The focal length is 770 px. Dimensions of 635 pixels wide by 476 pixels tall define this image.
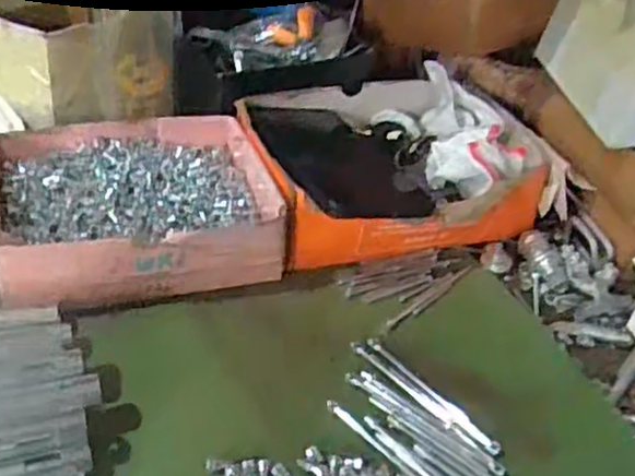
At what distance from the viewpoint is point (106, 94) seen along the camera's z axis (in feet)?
1.808

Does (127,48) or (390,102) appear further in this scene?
(390,102)

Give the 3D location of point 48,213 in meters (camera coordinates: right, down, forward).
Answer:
(-0.172, -0.016, 0.484)

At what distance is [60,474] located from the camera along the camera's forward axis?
1.181ft

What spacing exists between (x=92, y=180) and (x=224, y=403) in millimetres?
192

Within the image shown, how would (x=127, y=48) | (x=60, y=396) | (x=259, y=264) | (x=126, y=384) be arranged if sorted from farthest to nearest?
(x=127, y=48)
(x=259, y=264)
(x=126, y=384)
(x=60, y=396)

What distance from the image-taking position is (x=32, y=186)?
1.640ft

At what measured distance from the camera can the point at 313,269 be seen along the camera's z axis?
1.692ft

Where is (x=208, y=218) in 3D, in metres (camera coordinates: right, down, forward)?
(-0.072, -0.013, 0.505)

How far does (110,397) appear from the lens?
0.408 metres

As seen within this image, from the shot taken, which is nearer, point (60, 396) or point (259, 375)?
point (60, 396)

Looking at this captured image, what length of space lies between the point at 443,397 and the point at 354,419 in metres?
0.055

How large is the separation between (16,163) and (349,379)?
0.267 meters

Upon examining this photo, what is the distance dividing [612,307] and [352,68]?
0.850 ft

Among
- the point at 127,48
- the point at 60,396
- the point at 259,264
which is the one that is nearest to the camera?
the point at 60,396

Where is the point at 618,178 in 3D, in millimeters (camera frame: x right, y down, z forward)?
(193, -38, 504)

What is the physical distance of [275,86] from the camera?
0.578 m

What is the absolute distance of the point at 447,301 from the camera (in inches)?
19.62

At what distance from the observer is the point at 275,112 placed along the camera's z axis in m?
0.578

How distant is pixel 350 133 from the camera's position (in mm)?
600

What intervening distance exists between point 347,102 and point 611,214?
21.1 centimetres

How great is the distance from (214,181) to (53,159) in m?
0.112

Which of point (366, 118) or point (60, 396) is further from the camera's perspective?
point (366, 118)
